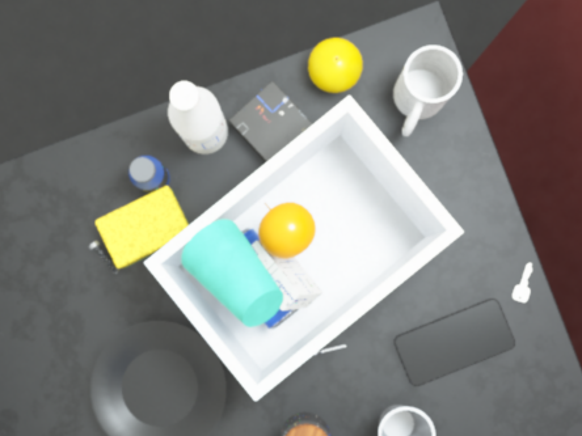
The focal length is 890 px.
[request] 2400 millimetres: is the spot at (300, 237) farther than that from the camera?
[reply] No.
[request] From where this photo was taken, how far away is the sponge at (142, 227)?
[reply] 1134 millimetres.
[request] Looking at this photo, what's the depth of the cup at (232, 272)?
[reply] 963 millimetres.
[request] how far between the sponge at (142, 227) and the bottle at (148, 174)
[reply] 86 millimetres.
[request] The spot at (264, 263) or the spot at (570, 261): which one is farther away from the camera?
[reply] The spot at (570, 261).
